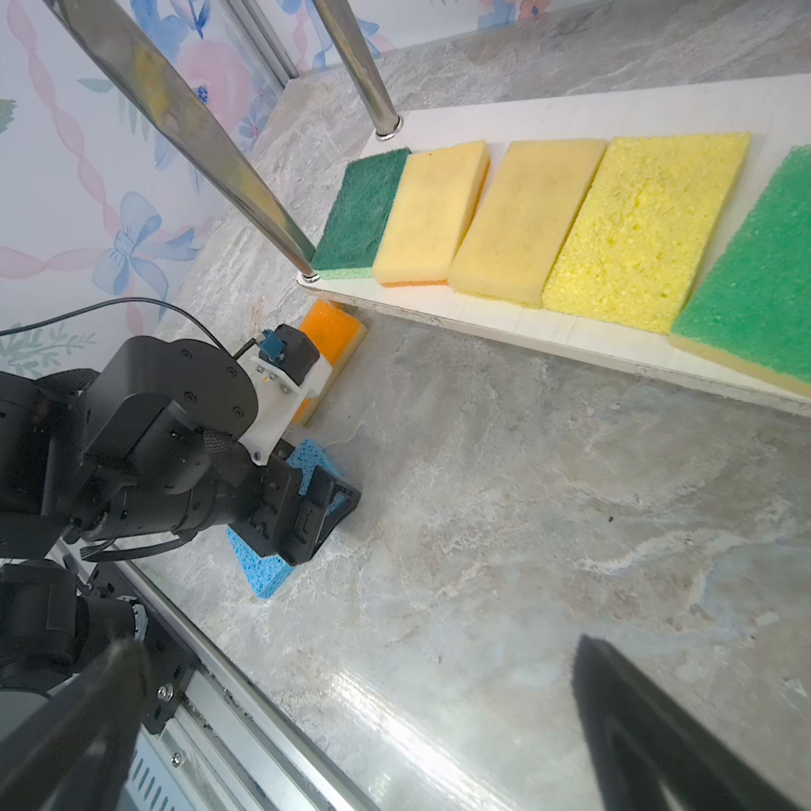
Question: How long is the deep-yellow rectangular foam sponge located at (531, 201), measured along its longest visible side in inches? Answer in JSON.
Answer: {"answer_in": 4.7}

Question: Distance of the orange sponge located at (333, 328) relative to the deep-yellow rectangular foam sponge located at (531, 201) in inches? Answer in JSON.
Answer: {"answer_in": 8.5}

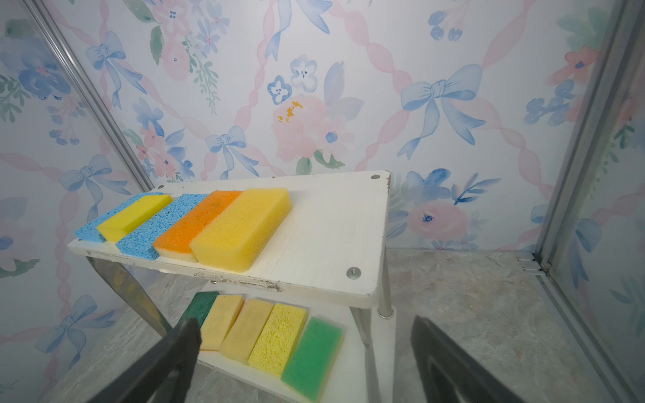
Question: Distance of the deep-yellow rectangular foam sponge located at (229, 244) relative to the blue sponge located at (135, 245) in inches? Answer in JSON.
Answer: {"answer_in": 6.0}

